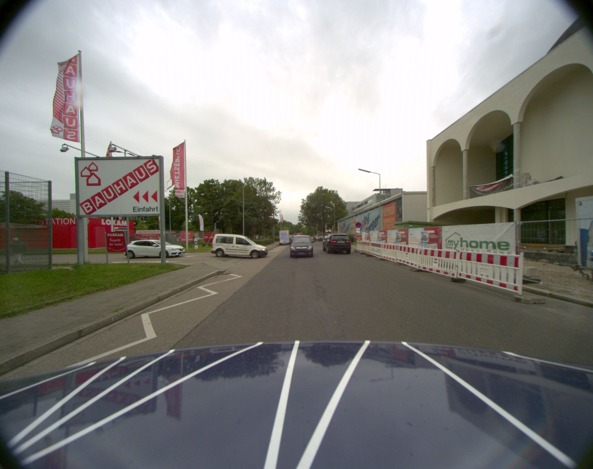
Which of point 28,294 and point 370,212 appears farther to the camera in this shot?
point 370,212

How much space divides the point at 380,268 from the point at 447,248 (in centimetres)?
319

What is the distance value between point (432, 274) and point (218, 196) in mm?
80121

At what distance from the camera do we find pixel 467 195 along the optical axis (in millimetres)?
17929

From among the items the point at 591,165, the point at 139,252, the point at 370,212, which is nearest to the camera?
the point at 591,165

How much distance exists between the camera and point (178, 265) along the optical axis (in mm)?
12198

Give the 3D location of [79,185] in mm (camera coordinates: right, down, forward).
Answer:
(-10653, -2497, 10168)

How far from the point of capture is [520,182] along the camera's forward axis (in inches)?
623

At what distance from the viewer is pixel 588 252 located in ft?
19.7

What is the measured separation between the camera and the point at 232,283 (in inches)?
316

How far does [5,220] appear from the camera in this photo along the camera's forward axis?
8023mm

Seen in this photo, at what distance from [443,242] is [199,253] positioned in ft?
67.2

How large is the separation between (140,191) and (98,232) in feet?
68.1

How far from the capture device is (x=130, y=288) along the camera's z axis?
7.15 meters

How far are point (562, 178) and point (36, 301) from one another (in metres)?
24.5

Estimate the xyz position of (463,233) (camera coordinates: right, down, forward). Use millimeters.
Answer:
(7103, -141, 8933)

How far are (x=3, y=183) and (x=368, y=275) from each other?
14743 millimetres

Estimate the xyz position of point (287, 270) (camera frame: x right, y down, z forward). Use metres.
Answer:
(-0.49, 1.64, 10.22)

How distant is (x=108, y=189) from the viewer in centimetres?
1022

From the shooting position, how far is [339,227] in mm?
76105

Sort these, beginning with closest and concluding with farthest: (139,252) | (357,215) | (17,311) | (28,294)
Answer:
1. (17,311)
2. (28,294)
3. (139,252)
4. (357,215)

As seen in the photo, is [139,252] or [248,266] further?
[139,252]

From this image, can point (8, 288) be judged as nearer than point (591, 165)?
Yes
